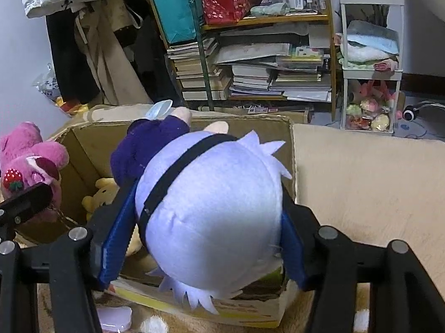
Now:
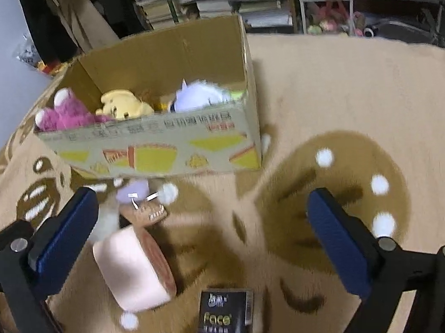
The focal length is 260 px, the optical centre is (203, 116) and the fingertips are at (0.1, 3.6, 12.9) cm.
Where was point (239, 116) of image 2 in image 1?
[266, 308]
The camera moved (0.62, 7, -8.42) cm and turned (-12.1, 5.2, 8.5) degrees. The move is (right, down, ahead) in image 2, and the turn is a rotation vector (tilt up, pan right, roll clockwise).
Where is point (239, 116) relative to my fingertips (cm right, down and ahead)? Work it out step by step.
In image 1: (266, 308)
Lens distortion: too large to triangulate
Estimated depth ≈ 20.9 cm
Right of the camera = (x − centre x) × depth / focal length = (239 − 203) × 20.9 / 260 = 2.9 cm
Down from the camera = (y − centre y) × depth / focal length = (116 − 116) × 20.9 / 260 = 0.0 cm
From the fingertips = (right, down, depth) − fingertips = (2.9, 0.0, 20.9) − (0.1, 3.6, 12.9) = (2.8, -3.6, 8.0) cm
Is that point where the fingertips would close? no
